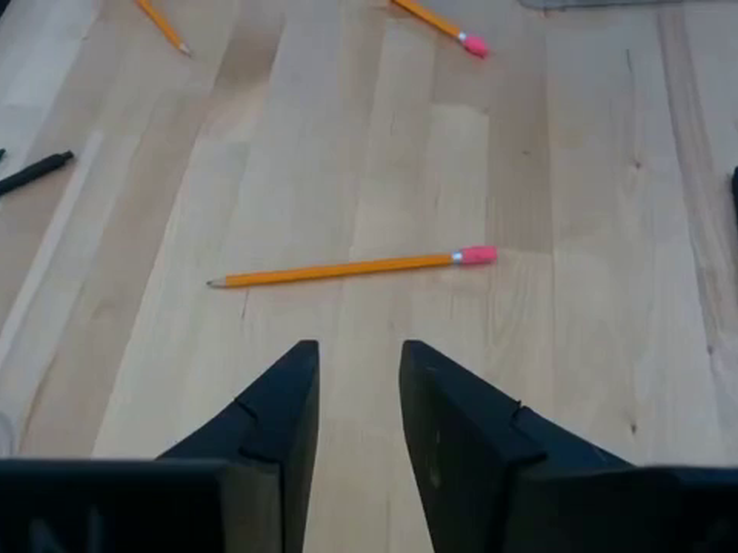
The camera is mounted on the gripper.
[request] Because of the pink eraser located at x=482, y=254, which side of the frame is the safe lane, left or right?
[reply] Left
[request] If the pink eraser located at x=482, y=254 were moved to the opposite side of the gripper, would it then be to the right of the gripper from the camera's view?
[reply] No
